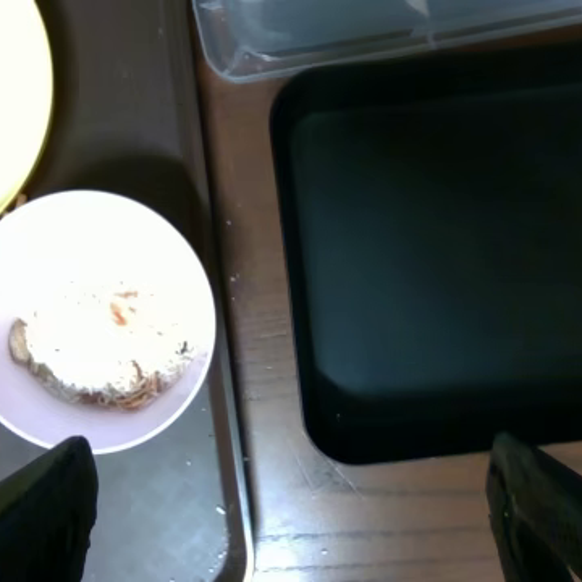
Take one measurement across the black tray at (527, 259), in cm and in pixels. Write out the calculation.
Physical size ≈ 20.3 cm
Opposite edges: (534, 51), (577, 439)
Size in the image = √((577 - 534)² + (439 - 51)²) = 390 px
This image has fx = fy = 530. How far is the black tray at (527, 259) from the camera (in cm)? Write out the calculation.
Distance from the camera = focal length × physical size / size in the image = 530 × 20.3 / 390 = 27.6 cm
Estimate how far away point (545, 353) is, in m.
0.28
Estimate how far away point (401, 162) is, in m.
0.28
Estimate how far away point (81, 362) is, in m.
0.27
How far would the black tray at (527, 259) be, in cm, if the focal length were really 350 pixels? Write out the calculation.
Distance from the camera = focal length × physical size / size in the image = 350 × 20.3 / 390 = 18.2 cm
